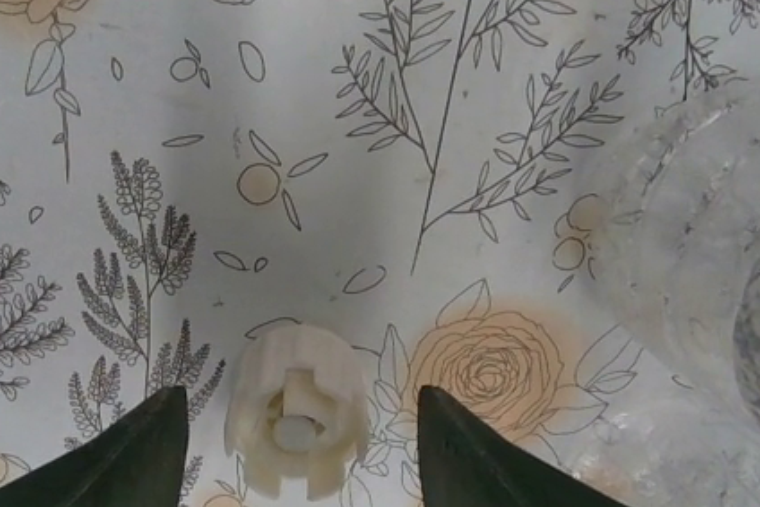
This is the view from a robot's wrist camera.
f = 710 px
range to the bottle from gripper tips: 9 cm
